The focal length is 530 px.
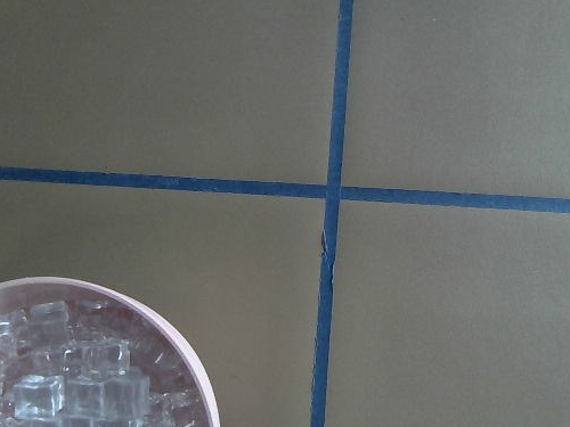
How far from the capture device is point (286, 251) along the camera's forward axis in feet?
1.282

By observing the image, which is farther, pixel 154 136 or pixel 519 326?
pixel 154 136

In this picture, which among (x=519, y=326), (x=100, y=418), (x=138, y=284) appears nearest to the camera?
(x=100, y=418)

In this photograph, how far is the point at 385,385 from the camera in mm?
376

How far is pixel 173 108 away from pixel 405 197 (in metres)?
0.187

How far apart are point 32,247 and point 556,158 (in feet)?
1.305

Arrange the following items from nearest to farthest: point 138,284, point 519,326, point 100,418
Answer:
point 100,418 → point 519,326 → point 138,284

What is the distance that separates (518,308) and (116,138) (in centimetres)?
32.4

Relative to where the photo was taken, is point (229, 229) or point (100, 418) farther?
point (229, 229)

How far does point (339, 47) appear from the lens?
0.399 metres

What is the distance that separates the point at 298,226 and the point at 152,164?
0.396 ft

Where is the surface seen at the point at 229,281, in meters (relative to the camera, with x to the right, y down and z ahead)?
(-0.041, 0.051, 0.393)

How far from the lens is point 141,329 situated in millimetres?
345

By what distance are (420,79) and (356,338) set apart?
0.649 feet

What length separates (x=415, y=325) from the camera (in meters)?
0.377

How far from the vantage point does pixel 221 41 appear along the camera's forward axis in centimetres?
40.9

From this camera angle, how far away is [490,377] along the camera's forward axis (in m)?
0.369

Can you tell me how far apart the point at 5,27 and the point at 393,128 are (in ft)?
1.031

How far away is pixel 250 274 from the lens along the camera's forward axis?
39.2 cm

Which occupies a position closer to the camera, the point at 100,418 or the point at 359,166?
the point at 100,418

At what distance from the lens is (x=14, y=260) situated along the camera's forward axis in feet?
1.354

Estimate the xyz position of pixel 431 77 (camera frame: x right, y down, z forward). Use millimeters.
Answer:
(109, -101, 390)

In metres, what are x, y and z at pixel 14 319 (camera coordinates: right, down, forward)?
(-0.176, 0.069, 0.350)
